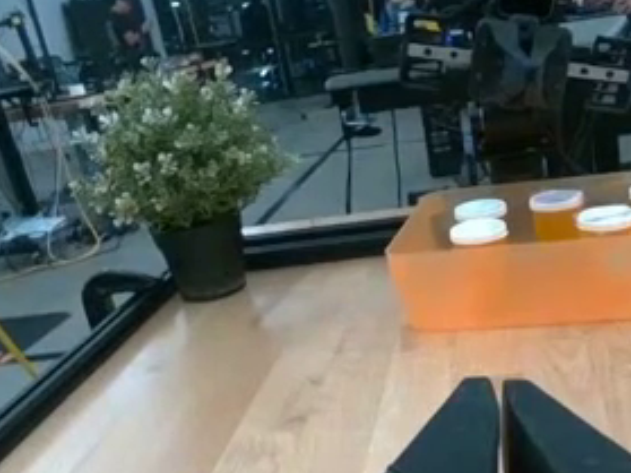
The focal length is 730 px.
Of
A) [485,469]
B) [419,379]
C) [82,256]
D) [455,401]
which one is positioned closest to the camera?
[485,469]

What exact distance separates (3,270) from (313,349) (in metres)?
3.90

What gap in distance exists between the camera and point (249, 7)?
455.3 cm

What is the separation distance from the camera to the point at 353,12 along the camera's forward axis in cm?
126.6

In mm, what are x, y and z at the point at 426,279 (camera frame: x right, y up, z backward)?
(83, -32, -540)

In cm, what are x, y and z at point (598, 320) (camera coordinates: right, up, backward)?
(20.7, -6.1, -51.1)

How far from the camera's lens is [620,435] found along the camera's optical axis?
0.38m

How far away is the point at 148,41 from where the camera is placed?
4.65 meters

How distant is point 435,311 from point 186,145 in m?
0.26

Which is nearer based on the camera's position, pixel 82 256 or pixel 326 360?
pixel 326 360

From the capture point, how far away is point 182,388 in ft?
1.83

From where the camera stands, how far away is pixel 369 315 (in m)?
0.62

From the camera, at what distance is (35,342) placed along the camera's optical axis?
313.6 centimetres

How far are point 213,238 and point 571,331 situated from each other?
1.138 feet

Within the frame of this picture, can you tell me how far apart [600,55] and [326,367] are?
12.43 inches

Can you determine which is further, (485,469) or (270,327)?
(270,327)

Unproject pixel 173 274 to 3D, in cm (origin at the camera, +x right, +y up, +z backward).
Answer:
(-13.5, -3.9, -74.4)

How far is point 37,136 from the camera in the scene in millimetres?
4861

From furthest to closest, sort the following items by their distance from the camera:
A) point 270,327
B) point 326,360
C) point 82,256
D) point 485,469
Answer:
point 82,256 → point 270,327 → point 326,360 → point 485,469

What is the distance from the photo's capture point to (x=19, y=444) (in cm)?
52.6

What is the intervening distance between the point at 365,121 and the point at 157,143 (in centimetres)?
68.1

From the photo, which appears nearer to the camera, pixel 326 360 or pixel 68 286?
pixel 326 360

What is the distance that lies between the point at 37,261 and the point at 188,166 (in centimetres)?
372.0
